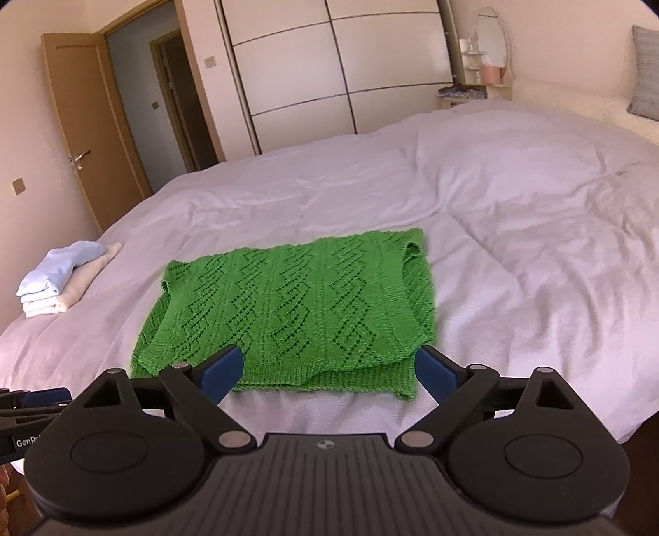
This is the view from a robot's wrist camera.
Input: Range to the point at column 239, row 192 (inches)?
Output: 34.1
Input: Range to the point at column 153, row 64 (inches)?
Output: 92.9
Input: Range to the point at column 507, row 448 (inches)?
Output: 2.0
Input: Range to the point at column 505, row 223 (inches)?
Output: 18.5
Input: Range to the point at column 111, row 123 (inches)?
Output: 67.1
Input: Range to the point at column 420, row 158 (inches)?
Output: 29.8
